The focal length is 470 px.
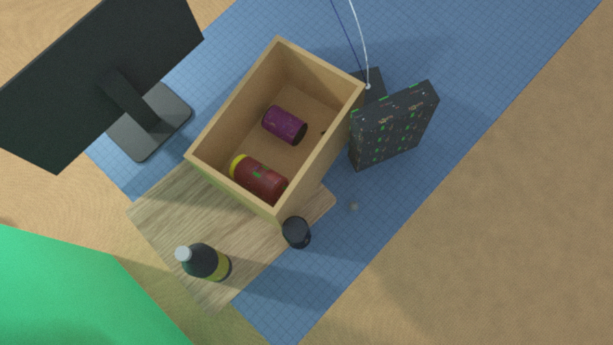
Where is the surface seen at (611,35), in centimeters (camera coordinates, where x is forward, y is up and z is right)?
(216.6, 63.4, 141.6)

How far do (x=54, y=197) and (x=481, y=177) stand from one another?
74.27 inches

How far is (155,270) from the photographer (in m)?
1.969

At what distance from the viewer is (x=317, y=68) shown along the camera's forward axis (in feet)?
3.800

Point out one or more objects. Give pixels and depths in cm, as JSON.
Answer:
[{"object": "box", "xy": [390, 125], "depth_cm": 102.5}, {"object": "can", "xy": [284, 125], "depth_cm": 124.3}, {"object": "bottle", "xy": [204, 262], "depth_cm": 100.7}]

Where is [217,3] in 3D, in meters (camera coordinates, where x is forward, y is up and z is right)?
(2.342, 0.847, -0.445)

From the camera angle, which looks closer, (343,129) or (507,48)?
(343,129)

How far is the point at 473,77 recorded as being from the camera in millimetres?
1336

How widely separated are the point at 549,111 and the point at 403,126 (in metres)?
1.331

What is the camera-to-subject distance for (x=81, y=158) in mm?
2139

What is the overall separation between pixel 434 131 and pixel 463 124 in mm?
82

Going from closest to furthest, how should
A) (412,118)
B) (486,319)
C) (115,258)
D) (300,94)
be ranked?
(412,118) → (300,94) → (486,319) → (115,258)

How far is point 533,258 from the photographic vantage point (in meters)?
1.895

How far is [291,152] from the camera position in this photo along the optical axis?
129.6cm

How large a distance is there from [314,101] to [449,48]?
1.403 ft

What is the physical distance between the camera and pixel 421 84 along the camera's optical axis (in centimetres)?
101.9

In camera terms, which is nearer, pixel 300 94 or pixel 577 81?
pixel 300 94

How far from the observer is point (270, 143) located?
130.8cm
